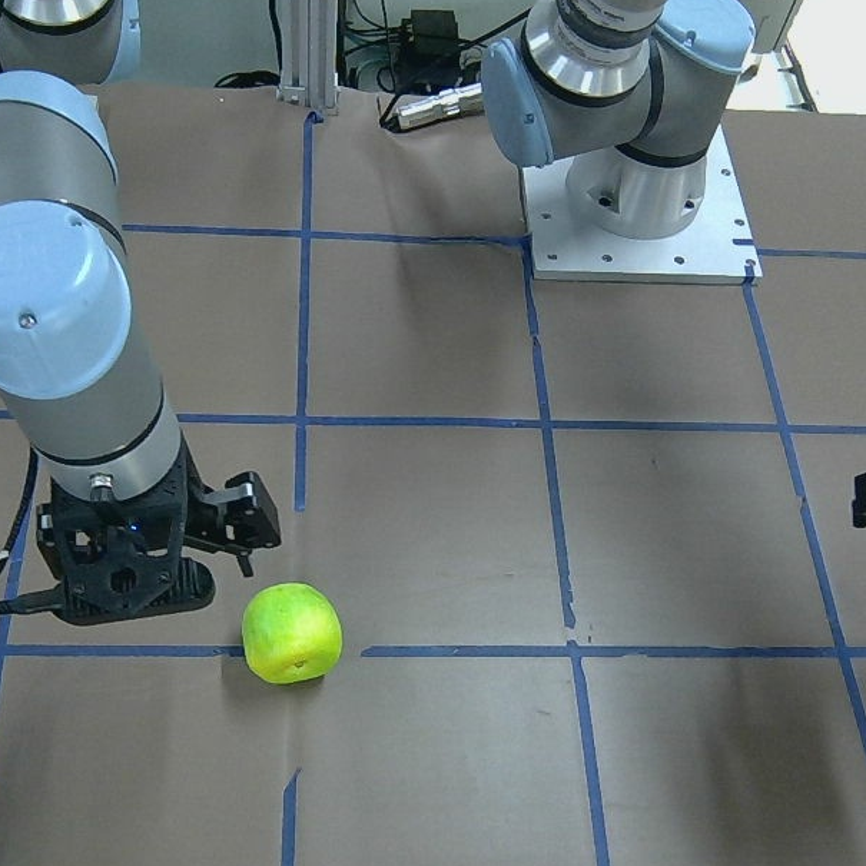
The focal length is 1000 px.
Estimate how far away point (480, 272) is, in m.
1.08
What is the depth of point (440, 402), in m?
0.99
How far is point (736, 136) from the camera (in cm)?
120.2
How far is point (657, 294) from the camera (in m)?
1.08
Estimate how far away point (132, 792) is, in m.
0.79
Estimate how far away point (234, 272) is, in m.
1.05
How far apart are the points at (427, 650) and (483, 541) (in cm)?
11.8
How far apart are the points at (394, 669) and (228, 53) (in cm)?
187.4
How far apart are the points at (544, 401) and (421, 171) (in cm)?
33.7
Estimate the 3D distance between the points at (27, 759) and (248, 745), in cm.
17.5
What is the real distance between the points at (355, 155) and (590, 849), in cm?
79.4
